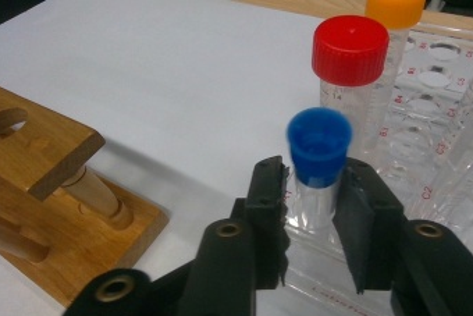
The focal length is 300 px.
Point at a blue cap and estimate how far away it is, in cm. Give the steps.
Position in the image: (319, 128)
Opposite edges: (319, 107), (319, 187)
Apparent size = 187 − 107 = 80 px
Real size ≈ 2.0 cm
Depth = focal length × real size / apparent size = 300 × 2.0 / 80 = 7.5 cm
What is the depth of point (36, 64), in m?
0.33
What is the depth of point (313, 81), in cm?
27.0
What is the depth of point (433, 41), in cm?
17.4
